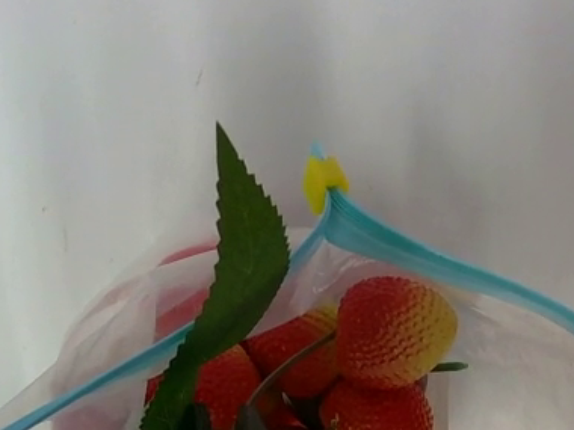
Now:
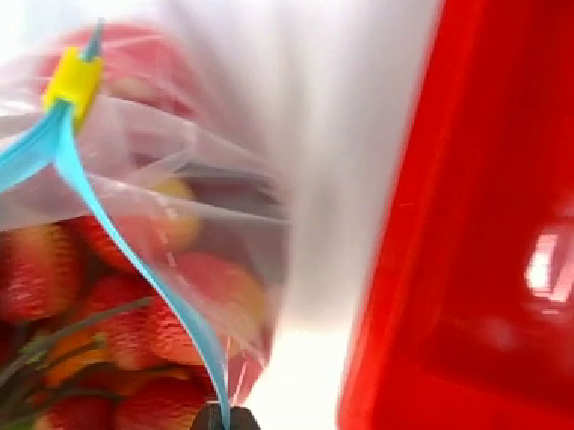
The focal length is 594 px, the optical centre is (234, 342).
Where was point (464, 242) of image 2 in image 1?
out of view
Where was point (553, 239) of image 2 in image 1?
out of view
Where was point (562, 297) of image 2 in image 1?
out of view
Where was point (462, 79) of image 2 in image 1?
out of view
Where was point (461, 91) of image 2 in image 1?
out of view
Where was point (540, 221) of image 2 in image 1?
out of view
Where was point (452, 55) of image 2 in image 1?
out of view
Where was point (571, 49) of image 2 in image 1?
out of view
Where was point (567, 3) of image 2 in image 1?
out of view
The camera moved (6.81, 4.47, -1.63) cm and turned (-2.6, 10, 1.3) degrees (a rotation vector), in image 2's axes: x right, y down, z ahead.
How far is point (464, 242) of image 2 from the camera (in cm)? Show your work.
In image 1: out of view, so can't triangulate
Depth by eye ≈ 25.6 cm
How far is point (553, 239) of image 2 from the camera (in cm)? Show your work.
In image 1: out of view, so can't triangulate
Depth by eye ≈ 24.2 cm
